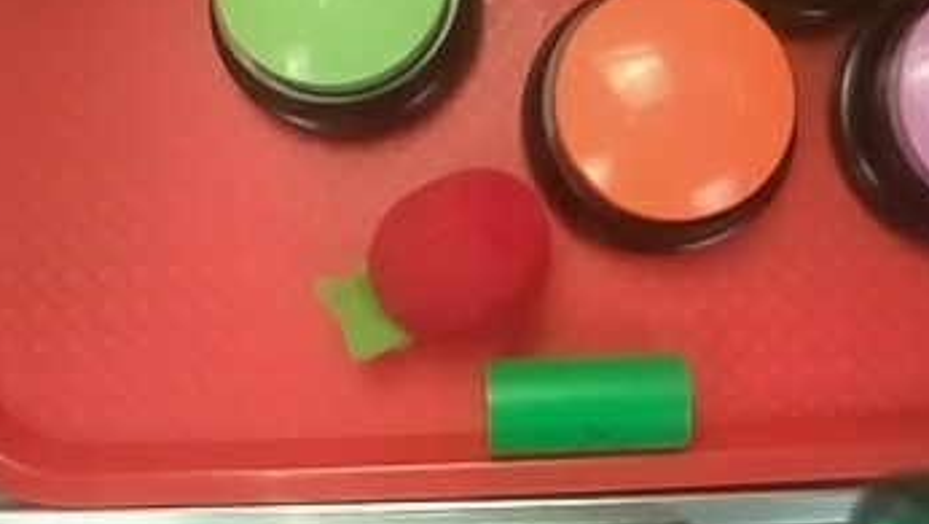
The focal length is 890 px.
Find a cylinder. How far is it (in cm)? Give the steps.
Pixel: (589, 404)
Opposite edges: (486, 410), (693, 403)
Size in the image = √((693 − 486)² + (410 − 403)²) = 207 px
True size ≈ 6.2 cm
Distance = focal length × true size / size in the image = 890 × 6.2 / 207 = 26.7 cm
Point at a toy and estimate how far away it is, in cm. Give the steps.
Pixel: (463, 248)
Opposite edges: (335, 317), (544, 213)
Size in the image = √((544 − 335)² + (317 − 213)²) = 233 px
True size ≈ 6.9 cm
Distance = focal length × true size / size in the image = 890 × 6.9 / 233 = 26.4 cm
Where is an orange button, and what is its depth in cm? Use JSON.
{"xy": [664, 108], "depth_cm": 25.4}
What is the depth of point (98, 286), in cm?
28.3
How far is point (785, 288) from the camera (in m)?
0.290
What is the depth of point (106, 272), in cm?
28.3
